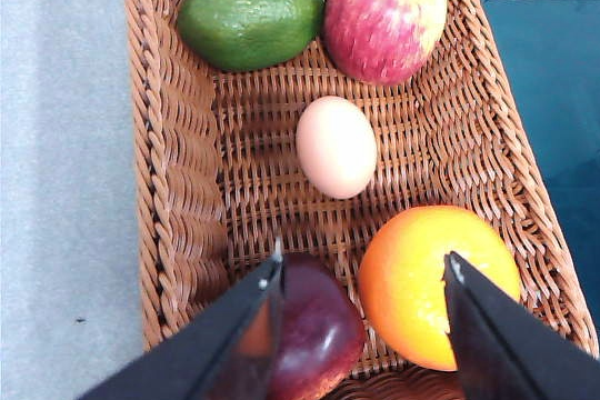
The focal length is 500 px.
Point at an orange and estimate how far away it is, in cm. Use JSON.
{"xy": [401, 286], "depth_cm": 22.8}
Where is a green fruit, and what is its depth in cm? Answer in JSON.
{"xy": [250, 17], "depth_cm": 26.8}
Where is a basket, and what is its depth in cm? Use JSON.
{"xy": [223, 187], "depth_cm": 28.0}
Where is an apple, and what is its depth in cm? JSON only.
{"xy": [386, 2], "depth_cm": 26.9}
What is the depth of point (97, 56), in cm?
30.5
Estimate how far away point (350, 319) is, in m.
0.217
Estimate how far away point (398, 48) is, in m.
0.279
